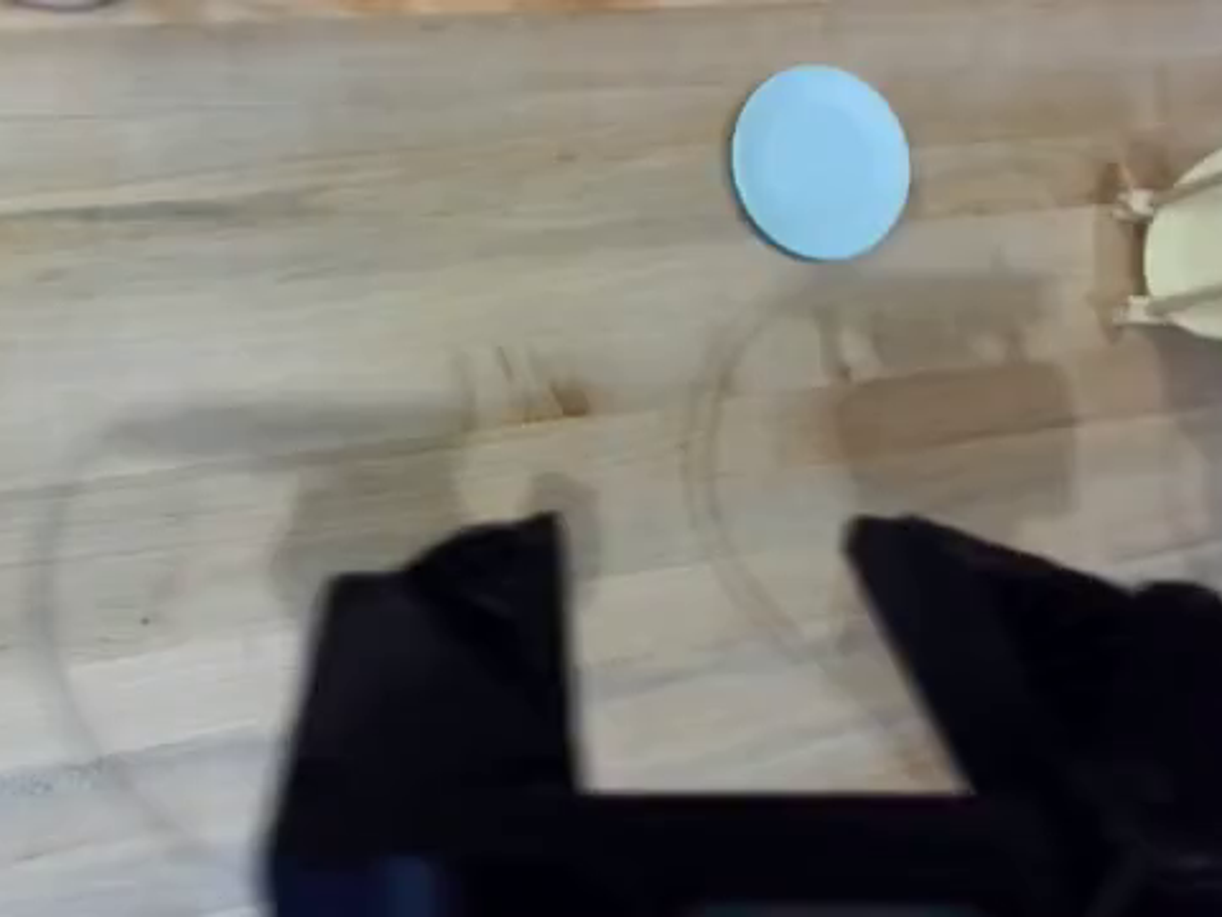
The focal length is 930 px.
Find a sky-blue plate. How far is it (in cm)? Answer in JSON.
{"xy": [823, 161], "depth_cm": 55.1}
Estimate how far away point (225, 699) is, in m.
0.479
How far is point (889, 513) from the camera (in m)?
0.557
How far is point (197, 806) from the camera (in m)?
0.475
